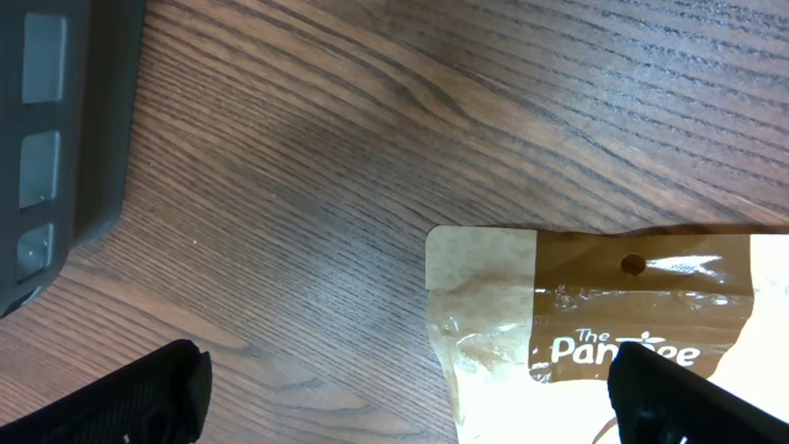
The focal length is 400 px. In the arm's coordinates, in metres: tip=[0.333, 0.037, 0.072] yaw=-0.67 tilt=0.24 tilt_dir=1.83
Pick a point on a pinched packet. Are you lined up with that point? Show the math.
Pinched packet: at (544, 296)
Where the gripper would land: (429, 245)
Error right in the image ≈ 0.046 m
Error up in the image ≈ -0.011 m
Image right, in the arm's axes = (cos(yaw), sin(yaw)) = (cos(-0.67), sin(-0.67)) = (0.784, -0.621)
Image up, in the arm's axes = (-sin(yaw), cos(yaw)) = (0.621, 0.784)
Move = error right × image right + error up × image up = 0.046 × (0.784, -0.621) + (-0.011) × (0.621, 0.784) = (0.029, -0.037) m
Target = tip + move = (0.333, 0.037) + (0.029, -0.037) = (0.362, 0.000) m
Length of the move = √(0.029² + (-0.037)²) = 0.047 m
Lined up (within 0.02 m)? 0.047 ≥ 0.02, so no
